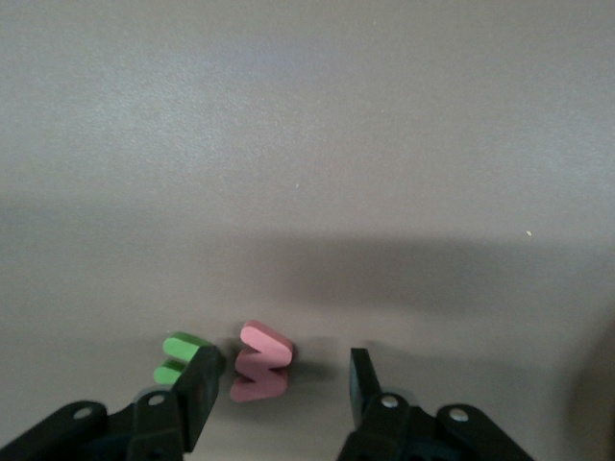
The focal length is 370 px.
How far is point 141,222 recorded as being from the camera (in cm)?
16.5

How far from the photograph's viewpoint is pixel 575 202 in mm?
161

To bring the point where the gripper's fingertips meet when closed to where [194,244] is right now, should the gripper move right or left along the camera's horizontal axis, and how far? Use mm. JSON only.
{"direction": "left", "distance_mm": 41}

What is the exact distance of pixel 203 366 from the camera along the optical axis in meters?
0.139

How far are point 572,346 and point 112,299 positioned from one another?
0.211 meters

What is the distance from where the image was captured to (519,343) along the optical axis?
168mm

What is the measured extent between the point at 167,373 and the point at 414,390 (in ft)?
0.369

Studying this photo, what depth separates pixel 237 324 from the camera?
0.555 feet

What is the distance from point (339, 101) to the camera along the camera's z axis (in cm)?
15.8

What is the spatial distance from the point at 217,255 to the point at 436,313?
102mm

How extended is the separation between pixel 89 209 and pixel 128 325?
0.055m

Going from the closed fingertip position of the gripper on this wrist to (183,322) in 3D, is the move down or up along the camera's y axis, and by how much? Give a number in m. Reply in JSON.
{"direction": "up", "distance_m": 0.019}

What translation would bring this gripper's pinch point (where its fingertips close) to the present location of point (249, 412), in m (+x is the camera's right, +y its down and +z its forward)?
(-0.018, 0.025, 0.010)

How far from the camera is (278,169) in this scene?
16.1 centimetres

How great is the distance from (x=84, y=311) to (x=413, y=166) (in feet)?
0.533

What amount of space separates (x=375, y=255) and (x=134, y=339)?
0.117 metres

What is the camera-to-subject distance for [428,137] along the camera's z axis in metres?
0.159

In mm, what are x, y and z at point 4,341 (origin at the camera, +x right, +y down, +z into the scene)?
(-142, 51, 171)

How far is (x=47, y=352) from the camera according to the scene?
0.172 metres

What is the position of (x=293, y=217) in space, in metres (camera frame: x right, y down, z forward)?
(-0.007, -0.006, 0.164)

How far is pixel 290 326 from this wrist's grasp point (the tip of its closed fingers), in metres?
0.018

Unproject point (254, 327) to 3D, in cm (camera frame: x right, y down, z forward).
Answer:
(-2.4, 4.2, 16.3)
